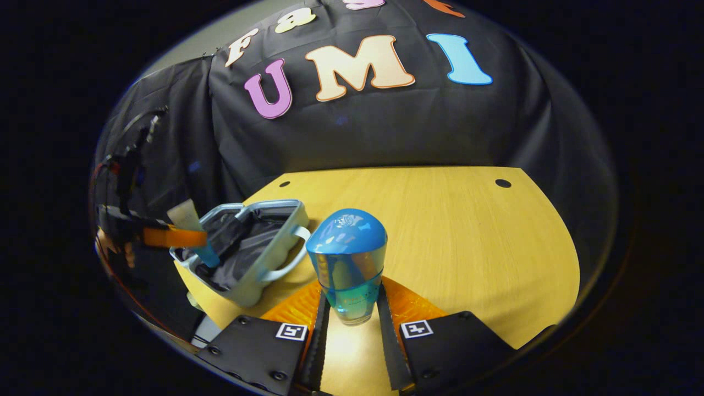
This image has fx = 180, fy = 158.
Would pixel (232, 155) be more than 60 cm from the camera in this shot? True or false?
True
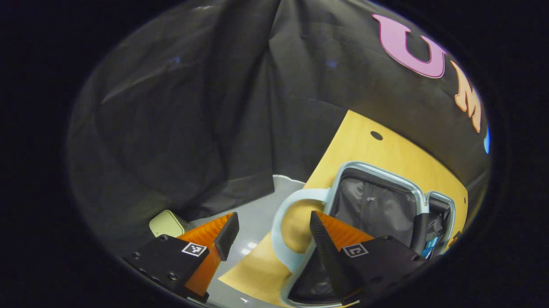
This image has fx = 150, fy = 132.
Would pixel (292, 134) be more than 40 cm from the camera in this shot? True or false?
True
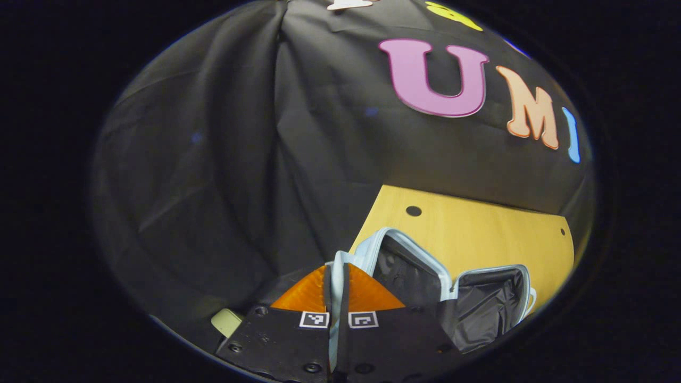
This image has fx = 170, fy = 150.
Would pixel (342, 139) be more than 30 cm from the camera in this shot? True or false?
True
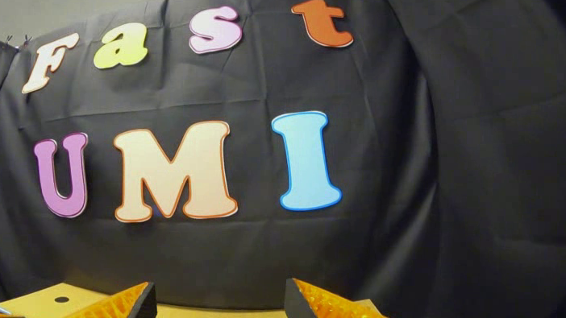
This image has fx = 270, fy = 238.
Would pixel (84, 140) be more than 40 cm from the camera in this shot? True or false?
True
